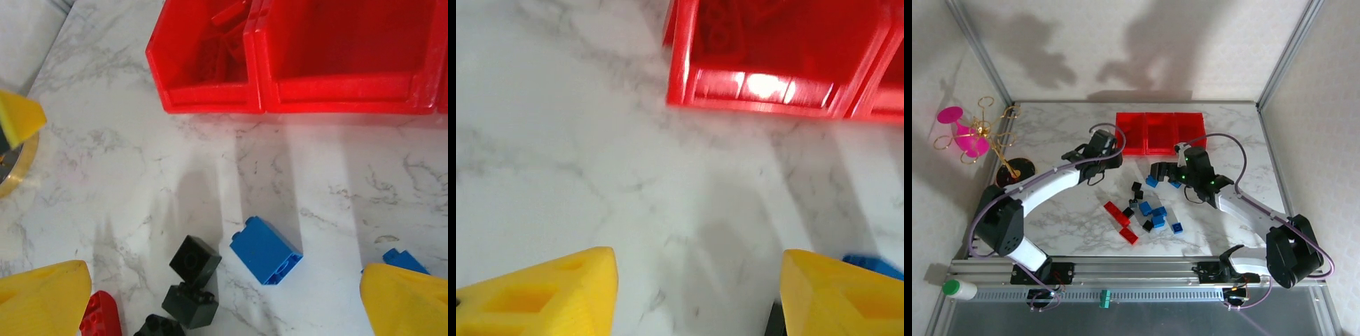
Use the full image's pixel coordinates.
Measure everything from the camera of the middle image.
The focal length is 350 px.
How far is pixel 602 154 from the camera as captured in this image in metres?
0.22

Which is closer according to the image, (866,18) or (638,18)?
(866,18)

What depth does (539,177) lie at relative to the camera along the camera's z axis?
8.48 inches

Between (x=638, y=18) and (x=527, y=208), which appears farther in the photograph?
(x=638, y=18)

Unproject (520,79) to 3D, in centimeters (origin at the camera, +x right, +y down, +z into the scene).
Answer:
(-10.1, -5.6, 22.2)

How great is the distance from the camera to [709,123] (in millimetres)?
241

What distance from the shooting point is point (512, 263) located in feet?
0.67

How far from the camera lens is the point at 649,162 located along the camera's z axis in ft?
0.75

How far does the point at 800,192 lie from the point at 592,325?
0.652 ft

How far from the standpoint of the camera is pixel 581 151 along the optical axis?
222 mm

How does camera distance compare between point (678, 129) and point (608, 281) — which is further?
point (678, 129)

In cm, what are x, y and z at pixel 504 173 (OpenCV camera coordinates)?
(-10.5, 0.3, 21.2)

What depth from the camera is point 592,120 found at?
226 mm

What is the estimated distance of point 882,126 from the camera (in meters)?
0.27

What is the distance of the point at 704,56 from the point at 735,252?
0.429ft

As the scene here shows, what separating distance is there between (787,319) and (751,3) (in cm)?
21.1

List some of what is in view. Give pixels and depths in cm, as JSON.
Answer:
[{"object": "containers", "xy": [763, 86], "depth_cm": 20.8}, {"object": "bare marble table", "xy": [547, 124], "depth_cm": 22.1}]

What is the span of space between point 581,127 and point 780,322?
0.17 meters
